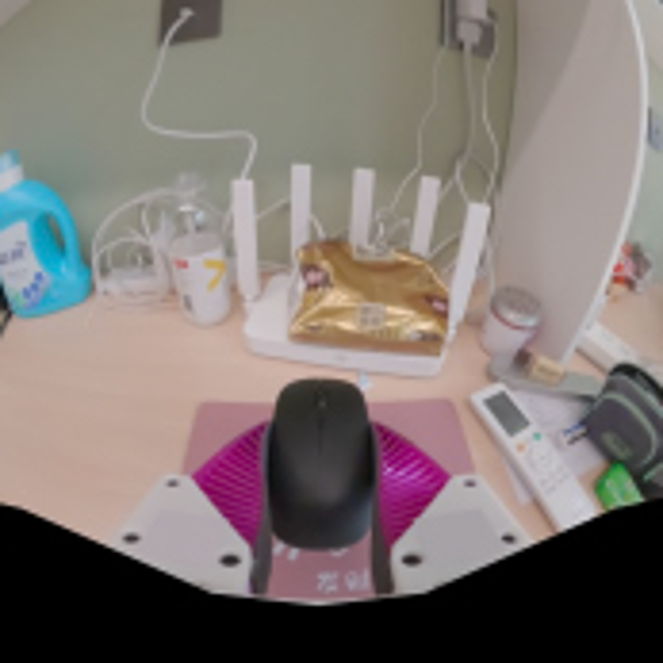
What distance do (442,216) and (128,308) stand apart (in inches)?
19.32

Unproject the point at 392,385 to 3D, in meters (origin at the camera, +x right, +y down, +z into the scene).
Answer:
(0.066, 0.058, 0.353)

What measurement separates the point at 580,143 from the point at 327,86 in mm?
324

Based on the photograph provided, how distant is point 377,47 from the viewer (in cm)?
31.1

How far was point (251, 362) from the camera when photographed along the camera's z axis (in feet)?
1.206

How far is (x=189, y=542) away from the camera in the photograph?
7.0 centimetres

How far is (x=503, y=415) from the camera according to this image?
11.72 inches

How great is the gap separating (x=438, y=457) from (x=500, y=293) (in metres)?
0.215

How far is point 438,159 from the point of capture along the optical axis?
0.419 metres

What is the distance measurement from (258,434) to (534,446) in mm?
269

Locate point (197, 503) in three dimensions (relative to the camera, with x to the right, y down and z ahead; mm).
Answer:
(-40, 54, 88)

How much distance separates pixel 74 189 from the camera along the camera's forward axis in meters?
0.384

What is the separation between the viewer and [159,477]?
250mm

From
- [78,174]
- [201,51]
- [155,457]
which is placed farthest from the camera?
[78,174]

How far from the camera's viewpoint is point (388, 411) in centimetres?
32.5

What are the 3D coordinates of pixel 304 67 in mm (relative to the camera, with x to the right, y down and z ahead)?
(-31, -332, 325)

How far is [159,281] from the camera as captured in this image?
43.3 cm

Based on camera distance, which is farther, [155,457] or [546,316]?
[546,316]

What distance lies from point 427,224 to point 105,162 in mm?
472

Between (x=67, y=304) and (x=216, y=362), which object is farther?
(x=67, y=304)

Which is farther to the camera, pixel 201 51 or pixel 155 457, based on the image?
pixel 201 51

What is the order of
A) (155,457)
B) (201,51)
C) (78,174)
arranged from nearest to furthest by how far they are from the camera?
1. (155,457)
2. (201,51)
3. (78,174)

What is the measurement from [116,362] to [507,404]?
0.445 m
